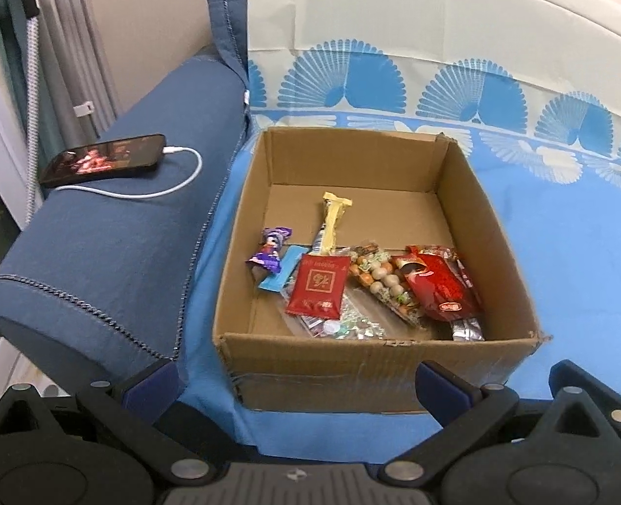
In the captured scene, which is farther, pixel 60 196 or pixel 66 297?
pixel 60 196

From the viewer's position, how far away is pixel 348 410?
13.55 inches

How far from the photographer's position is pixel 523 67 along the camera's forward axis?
636 millimetres

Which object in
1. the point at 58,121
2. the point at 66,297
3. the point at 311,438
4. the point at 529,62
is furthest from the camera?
the point at 58,121

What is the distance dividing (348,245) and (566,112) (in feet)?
2.258

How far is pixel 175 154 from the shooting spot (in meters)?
0.420

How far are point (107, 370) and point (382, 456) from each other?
0.910 feet

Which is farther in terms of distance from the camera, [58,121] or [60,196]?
[58,121]

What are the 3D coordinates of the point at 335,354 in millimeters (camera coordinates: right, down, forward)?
(19, 78, 273)

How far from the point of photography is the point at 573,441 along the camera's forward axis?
0.056 m

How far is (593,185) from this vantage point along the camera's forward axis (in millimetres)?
626

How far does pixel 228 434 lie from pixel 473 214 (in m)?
0.383

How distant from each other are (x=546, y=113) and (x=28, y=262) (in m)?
0.986

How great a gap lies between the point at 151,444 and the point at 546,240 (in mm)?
627

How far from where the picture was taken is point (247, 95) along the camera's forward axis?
67.8 centimetres

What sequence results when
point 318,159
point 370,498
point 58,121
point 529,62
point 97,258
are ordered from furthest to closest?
point 58,121 → point 529,62 → point 318,159 → point 97,258 → point 370,498

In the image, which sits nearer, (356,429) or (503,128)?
(356,429)

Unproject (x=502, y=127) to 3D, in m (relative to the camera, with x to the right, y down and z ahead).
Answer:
(0.443, -0.293, 0.725)

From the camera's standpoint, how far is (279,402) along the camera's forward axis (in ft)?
1.093

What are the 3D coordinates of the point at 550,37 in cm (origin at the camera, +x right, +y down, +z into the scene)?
(54.0, -49.2, 58.0)

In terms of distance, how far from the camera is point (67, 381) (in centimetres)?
31.4

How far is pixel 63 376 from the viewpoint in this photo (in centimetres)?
30.4

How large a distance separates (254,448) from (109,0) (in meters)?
1.117
